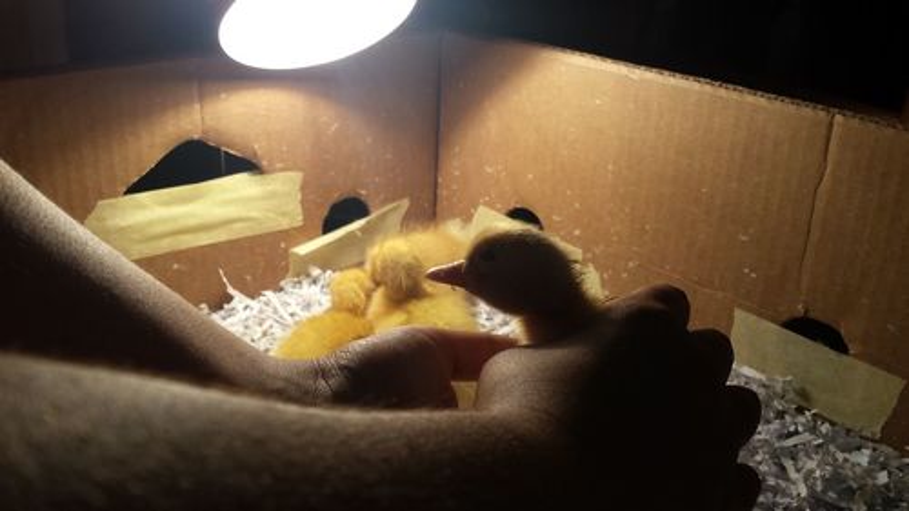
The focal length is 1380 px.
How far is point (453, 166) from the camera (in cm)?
100.5
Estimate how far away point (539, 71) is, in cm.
91.0
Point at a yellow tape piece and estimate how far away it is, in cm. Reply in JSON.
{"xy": [199, 213], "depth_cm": 91.0}
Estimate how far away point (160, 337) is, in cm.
61.8
